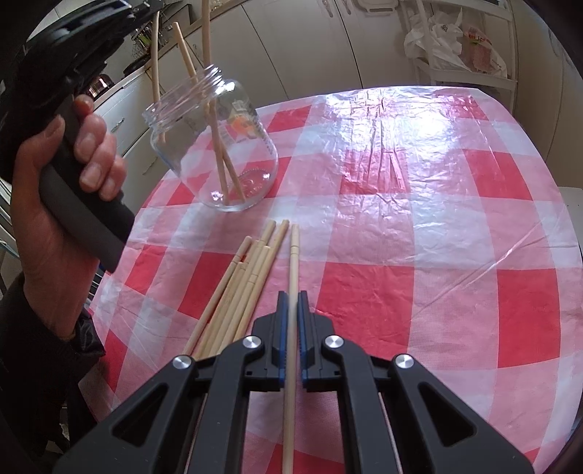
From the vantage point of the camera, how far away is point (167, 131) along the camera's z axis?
0.398ft

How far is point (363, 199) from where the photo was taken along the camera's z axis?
0.155m

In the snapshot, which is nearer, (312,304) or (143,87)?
(312,304)

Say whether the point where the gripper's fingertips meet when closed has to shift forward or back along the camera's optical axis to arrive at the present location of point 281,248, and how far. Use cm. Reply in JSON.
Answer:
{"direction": "forward", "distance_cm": 2.8}

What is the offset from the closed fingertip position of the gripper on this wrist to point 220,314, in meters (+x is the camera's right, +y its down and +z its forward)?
(-0.050, 0.011, 0.012)

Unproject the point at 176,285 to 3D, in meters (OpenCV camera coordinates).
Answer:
(-0.103, 0.036, 0.176)

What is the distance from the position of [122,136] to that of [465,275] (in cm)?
141.8

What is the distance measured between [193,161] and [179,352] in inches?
5.61

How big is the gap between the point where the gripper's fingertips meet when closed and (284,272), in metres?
0.027

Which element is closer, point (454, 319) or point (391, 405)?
point (391, 405)

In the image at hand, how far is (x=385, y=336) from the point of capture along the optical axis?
103mm

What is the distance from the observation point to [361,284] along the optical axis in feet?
0.405

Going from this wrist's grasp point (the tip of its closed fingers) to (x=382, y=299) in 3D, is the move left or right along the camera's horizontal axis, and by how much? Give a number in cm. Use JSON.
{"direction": "right", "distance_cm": 4.7}

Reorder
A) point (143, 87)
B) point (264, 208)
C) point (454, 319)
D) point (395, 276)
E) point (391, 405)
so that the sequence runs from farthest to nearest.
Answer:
point (143, 87), point (264, 208), point (395, 276), point (454, 319), point (391, 405)

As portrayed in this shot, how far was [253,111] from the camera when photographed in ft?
0.490

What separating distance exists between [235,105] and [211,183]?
2.56 inches

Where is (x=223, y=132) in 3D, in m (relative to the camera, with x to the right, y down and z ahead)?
(-0.049, -0.077, 0.136)

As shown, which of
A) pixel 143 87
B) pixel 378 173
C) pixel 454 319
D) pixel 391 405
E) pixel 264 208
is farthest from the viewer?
pixel 143 87

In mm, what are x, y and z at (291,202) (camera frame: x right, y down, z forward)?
(-2, -34, 179)

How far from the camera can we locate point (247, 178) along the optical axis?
17.5cm

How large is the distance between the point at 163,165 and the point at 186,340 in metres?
1.358

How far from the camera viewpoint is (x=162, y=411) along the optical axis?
41 mm

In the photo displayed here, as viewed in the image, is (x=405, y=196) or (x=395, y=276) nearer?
(x=395, y=276)

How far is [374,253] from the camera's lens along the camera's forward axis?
0.130m

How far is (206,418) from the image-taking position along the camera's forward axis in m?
0.043

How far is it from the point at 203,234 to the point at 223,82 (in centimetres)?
13.3

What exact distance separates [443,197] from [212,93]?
17.1 cm
